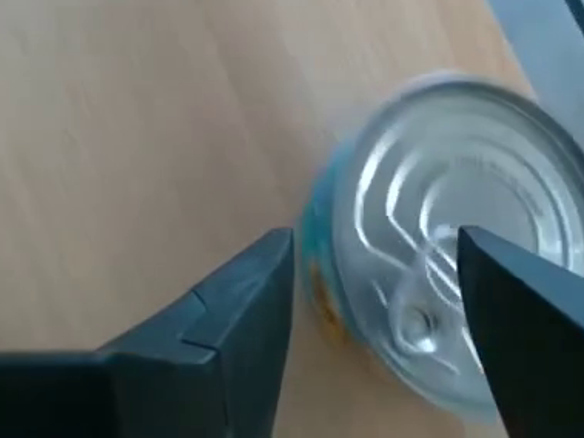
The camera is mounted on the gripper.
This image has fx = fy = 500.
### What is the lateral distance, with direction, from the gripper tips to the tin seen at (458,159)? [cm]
right 2.0 cm

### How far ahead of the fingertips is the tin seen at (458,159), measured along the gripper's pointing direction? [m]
0.024 m

